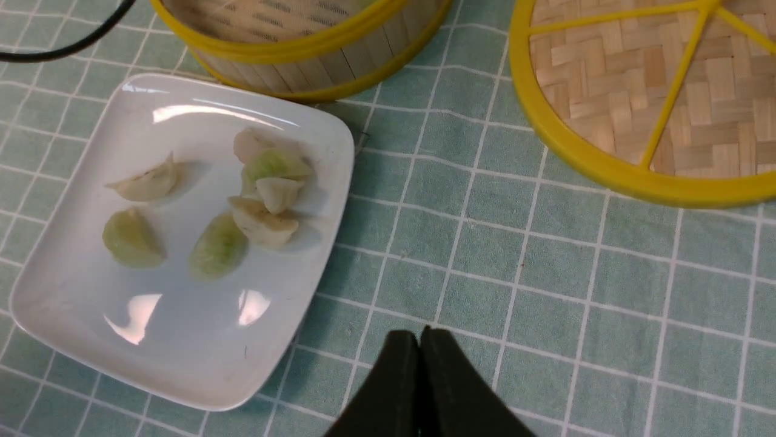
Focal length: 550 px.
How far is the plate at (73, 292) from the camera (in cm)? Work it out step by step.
Actual span: about 23.8 cm
Edge pixels: (119, 380), (261, 95)
Span in pixels = sqrt((261 - 119)^2 + (380 - 95)^2) = 318 px
Distance from the camera = focal length * actual span / span in pixels = 550 * 23.8 / 318 = 41.2 cm
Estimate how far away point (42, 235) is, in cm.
44.4
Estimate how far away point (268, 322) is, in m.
0.397
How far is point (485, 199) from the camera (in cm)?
40.1
